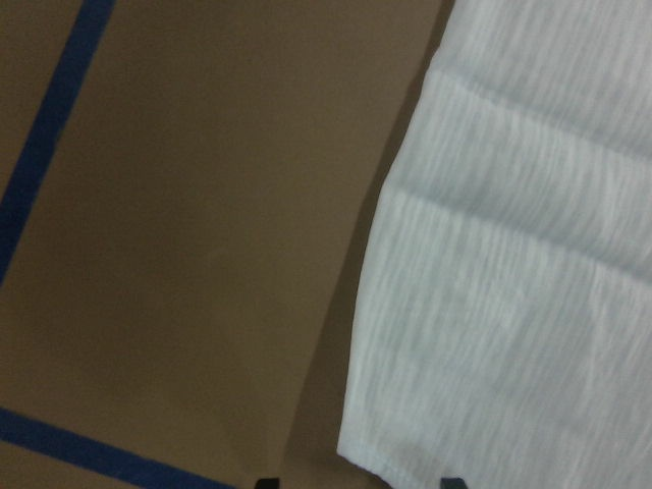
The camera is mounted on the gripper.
I'd like to know the distance between the surface at <46, 234> and the surface at <87, 346>. Tell me briefly.
The distance of the surface at <46, 234> from the surface at <87, 346> is about 4.0 cm.
Find the distance between the surface at <625, 258> and the camera. Tell me briefly.
The z-distance from the camera to the surface at <625, 258> is 17.3 cm.
What distance separates the surface at <262, 376> from the camera? Tell me briefly.
The surface at <262, 376> is at a depth of 16.3 cm.
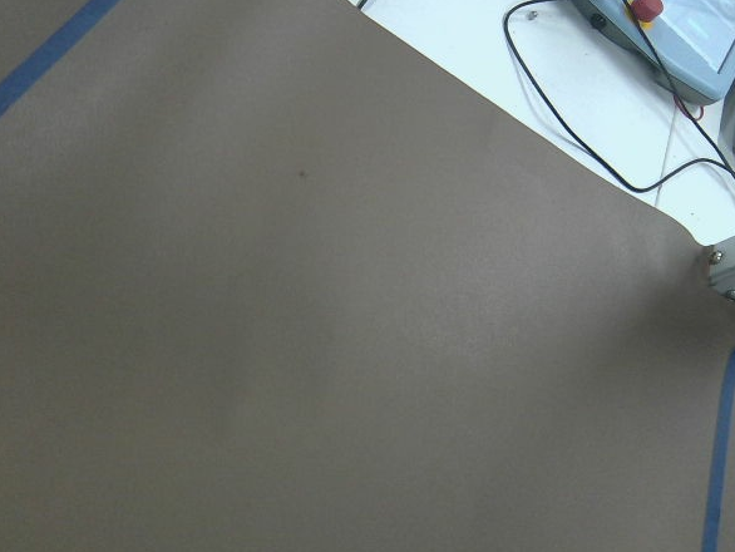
I'd like to know the distance between the surface at <35, 182> and the surface at <642, 356>. Tell me briefly.
The distance of the surface at <35, 182> from the surface at <642, 356> is about 31.5 cm.
Find the distance between the surface at <35, 182> and the camera. Tell me briefly.
The z-distance from the camera to the surface at <35, 182> is 23.8 cm.
What distance separates the surface at <642, 356> from the camera? Tell me briefly.
The surface at <642, 356> is at a depth of 32.7 cm.
